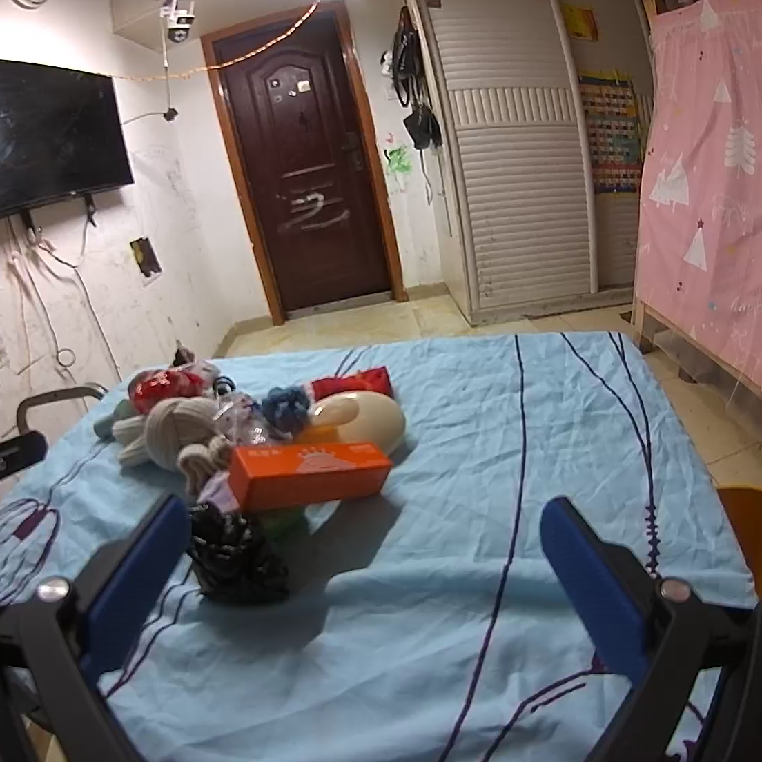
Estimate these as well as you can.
which nearer the box located at (269, 478) vs the television located at (70, 132):
the box
width (the box located at (269, 478)):
3.2 cm
